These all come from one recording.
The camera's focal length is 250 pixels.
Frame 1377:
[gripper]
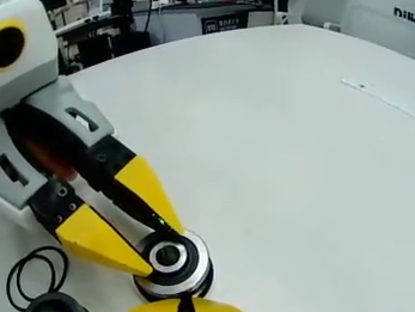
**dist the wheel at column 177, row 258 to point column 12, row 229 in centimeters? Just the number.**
14.8

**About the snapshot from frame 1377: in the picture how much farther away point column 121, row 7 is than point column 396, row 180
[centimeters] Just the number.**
46.5

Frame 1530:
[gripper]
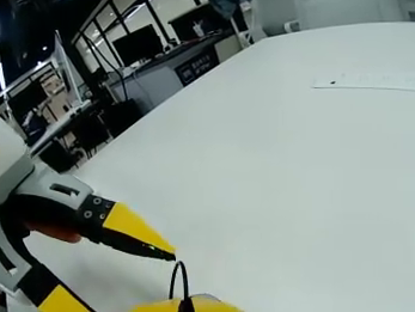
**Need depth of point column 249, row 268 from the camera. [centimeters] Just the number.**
17.4

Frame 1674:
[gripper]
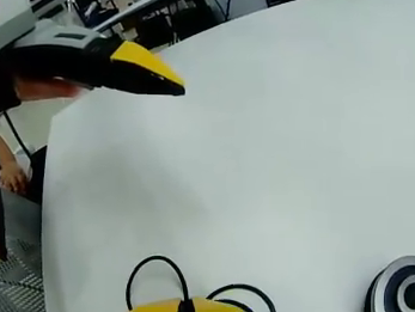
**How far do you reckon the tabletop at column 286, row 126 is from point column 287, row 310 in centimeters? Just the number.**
14.1

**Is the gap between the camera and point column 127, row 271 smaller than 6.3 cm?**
No.

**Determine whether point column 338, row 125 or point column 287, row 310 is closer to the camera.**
point column 287, row 310

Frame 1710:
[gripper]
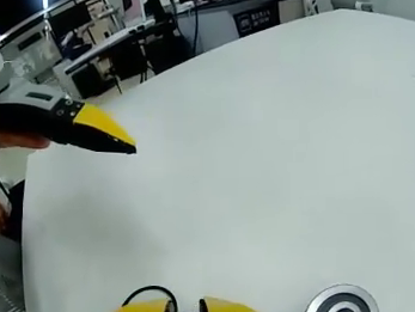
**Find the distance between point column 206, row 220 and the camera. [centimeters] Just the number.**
18.8

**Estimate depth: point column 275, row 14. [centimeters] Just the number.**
199.0

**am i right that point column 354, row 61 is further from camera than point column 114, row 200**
Yes.

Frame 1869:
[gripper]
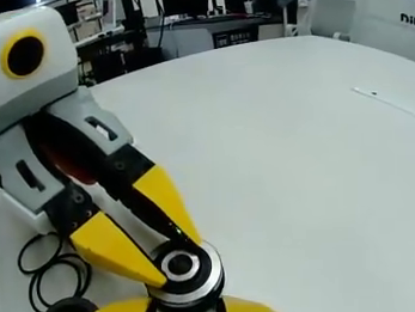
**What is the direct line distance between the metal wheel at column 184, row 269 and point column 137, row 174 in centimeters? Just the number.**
5.5

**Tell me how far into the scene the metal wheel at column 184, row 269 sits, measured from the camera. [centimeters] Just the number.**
11.5

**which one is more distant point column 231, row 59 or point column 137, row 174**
point column 231, row 59

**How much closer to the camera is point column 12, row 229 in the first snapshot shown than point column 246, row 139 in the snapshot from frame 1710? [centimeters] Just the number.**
10.3

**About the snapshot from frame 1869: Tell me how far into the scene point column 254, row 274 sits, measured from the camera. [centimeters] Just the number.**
12.8

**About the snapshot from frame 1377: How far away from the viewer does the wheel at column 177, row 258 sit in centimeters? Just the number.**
11.6

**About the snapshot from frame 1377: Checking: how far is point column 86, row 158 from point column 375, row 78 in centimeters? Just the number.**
49.5

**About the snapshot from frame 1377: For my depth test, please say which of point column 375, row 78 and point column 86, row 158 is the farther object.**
point column 375, row 78

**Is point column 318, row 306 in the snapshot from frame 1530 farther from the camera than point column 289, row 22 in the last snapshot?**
No.

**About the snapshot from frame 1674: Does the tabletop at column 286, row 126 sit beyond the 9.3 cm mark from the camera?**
Yes.

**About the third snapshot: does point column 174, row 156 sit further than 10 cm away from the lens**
Yes.

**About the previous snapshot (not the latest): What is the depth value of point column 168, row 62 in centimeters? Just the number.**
260.4

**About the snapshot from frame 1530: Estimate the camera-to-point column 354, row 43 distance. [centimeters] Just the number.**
52.5

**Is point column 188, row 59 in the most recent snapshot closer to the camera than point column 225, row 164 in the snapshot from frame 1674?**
No.

